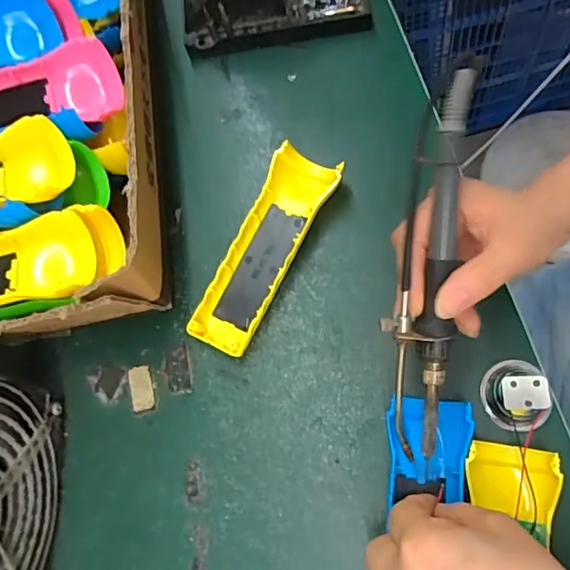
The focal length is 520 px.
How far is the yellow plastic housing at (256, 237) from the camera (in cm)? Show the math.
Endpoints: (312, 160), (215, 349)
Real size ≈ 14.9 cm
Size in pixels = sqrt((312 - 215)^2 + (349 - 160)^2) = 212 px
Distance from the camera = focal length * real size / size in pixels = 520 * 14.9 / 212 = 36.5 cm
